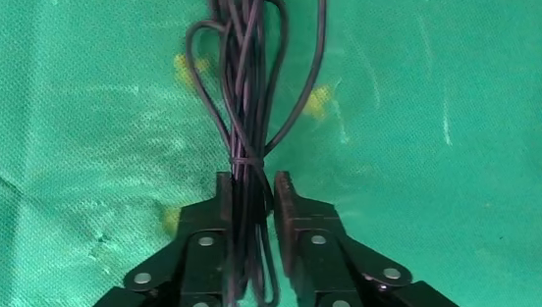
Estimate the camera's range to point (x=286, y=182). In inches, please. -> 5.8
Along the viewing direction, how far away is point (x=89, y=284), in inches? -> 6.5
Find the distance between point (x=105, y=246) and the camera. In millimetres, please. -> 164
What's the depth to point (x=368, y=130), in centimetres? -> 20.0
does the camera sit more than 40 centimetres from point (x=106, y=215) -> No.
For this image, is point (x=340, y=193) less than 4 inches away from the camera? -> No.
